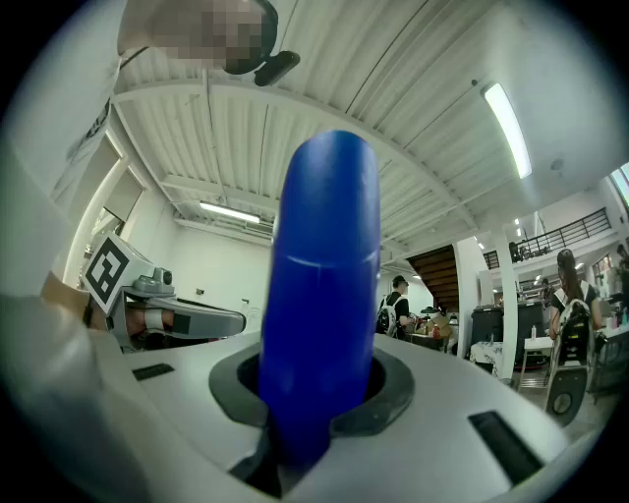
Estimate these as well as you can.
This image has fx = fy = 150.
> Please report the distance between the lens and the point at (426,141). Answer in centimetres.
111.8 centimetres
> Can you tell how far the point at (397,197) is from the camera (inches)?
78.9 inches
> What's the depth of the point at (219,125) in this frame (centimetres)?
119.3 centimetres
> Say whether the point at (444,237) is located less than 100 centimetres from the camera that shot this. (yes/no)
no
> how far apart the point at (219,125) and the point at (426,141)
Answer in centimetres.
222.9 centimetres
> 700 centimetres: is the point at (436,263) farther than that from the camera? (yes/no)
no
